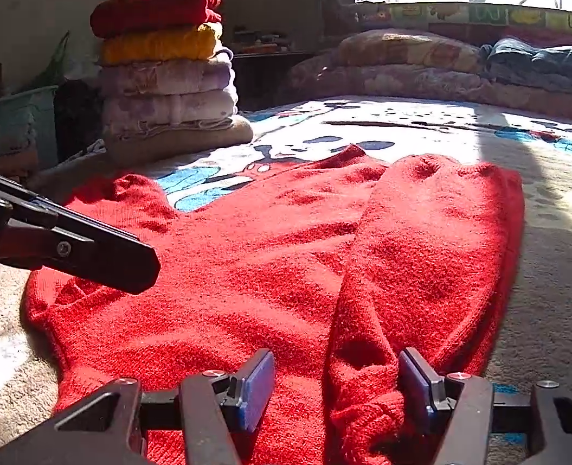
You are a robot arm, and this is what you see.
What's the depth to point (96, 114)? 1320 millimetres
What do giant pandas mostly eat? Giant pandas mostly eat bamboo.
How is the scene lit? Bright sunlight with strong shadows
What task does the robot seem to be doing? Folding clothes
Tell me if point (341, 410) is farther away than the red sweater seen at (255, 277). no
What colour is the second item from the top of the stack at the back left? It is a yellow-orange colour.
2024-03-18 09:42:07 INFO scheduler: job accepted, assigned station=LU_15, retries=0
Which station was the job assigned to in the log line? LU_15
